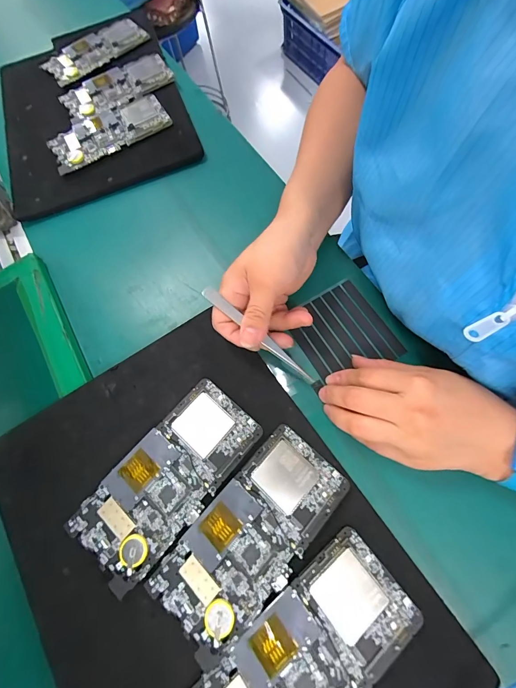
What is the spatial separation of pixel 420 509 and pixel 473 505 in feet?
0.136

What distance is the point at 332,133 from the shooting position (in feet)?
1.049

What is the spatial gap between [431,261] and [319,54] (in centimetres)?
148.3

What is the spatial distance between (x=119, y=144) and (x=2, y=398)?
0.753 m

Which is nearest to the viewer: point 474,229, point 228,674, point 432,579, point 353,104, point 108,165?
point 474,229

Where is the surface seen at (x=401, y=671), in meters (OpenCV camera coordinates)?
(0.096, 0.219, 0.241)

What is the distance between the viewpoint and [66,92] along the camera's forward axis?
1.382 feet

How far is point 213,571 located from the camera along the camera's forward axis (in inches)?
9.83

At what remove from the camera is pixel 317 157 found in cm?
32.1

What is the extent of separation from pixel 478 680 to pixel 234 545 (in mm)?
183

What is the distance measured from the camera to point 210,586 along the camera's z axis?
0.245 metres

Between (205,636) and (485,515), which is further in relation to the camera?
(485,515)

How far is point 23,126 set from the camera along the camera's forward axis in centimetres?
41.8

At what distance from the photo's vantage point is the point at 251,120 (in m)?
1.564

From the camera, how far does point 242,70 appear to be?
133.5 centimetres

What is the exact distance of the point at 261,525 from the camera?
0.864ft

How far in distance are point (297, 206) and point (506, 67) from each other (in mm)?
157

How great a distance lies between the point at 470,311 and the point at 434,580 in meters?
0.219

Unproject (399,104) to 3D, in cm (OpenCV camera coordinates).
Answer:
(9.6, -16.4, 21.6)

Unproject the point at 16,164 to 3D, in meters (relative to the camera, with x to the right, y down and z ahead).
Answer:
(-0.317, -0.238, 0.400)

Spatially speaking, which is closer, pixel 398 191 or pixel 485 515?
pixel 398 191

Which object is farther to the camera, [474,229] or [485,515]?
[485,515]

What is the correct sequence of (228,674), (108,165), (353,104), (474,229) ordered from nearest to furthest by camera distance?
(474,229)
(228,674)
(353,104)
(108,165)
